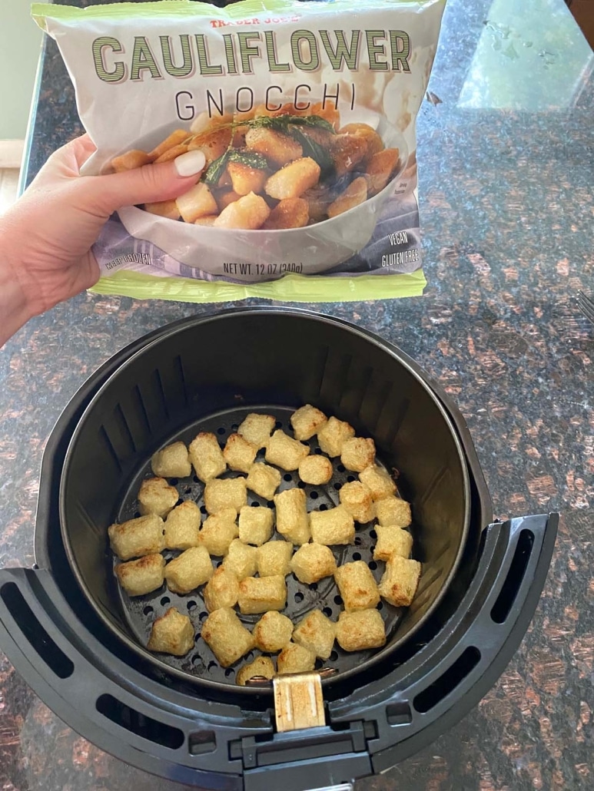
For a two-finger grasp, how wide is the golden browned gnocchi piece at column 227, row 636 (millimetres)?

The golden browned gnocchi piece at column 227, row 636: about 21 mm.

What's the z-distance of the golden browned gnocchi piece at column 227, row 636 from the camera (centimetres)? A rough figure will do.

Looks like 40 cm.

